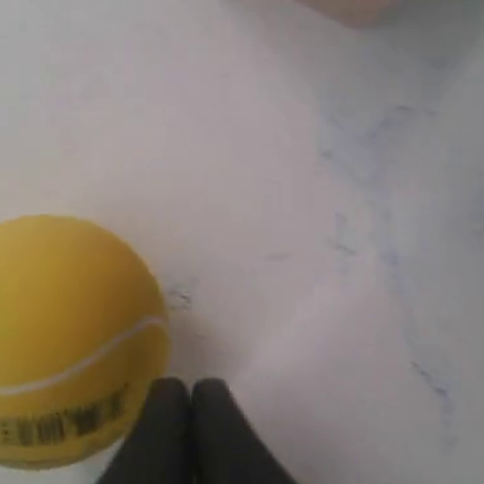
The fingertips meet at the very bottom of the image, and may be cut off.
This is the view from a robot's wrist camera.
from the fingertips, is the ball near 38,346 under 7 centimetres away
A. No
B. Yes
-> B. Yes
